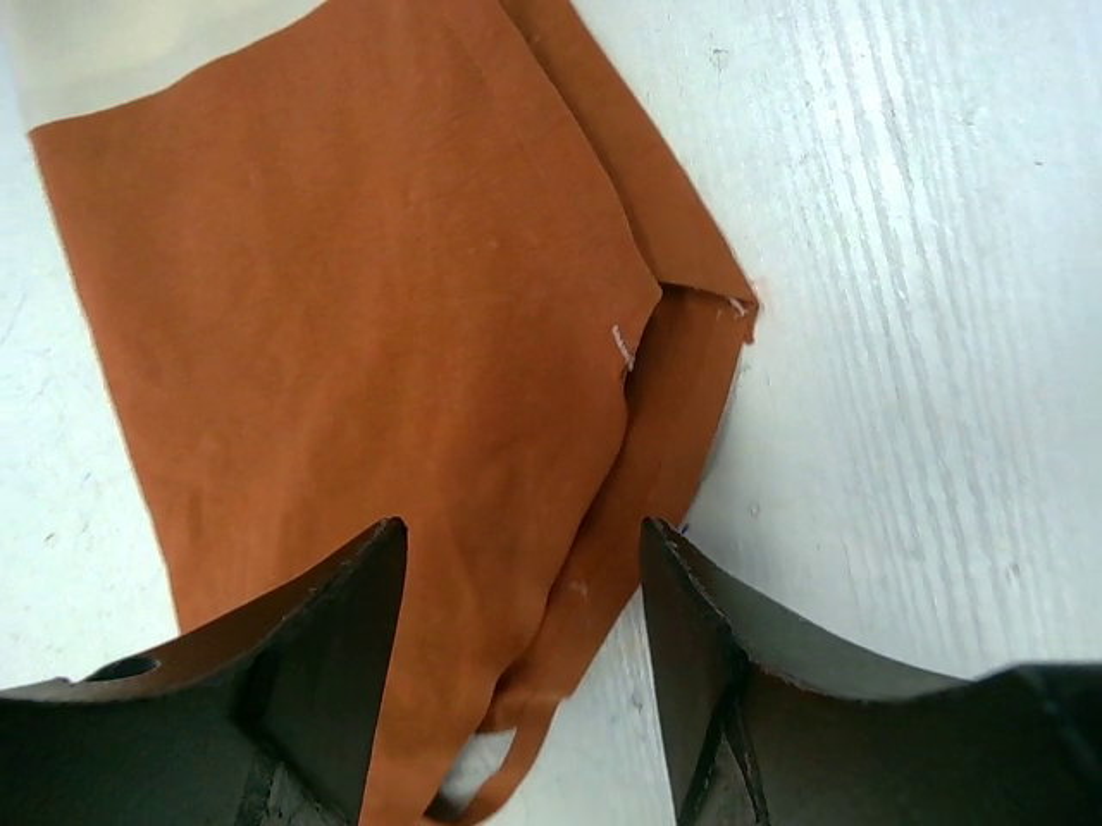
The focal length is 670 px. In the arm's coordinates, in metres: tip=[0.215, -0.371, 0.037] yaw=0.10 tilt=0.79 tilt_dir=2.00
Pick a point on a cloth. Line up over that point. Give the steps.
Cloth: pixel (403, 271)
Going straight down, the gripper lands at: (549, 511)
Error right in the image ≈ -0.037 m
Error up in the image ≈ 0.059 m
Image right, in the arm's axes = (cos(yaw), sin(yaw)) = (cos(0.10), sin(0.10)) = (0.995, 0.100)
Image up, in the arm's axes = (-sin(yaw), cos(yaw)) = (-0.100, 0.995)
Move = error right · image right + error up · image up = -0.037 · (0.995, 0.100) + 0.059 · (-0.100, 0.995) = (-0.043, 0.055) m
Target = tip + move = (0.215, -0.371) + (-0.043, 0.055) = (0.172, -0.316) m
Distance to move = √((-0.043)² + 0.055²) = 0.070 m
Lined up before moving (within 0.02 m)? 0.070 ≥ 0.02, so no
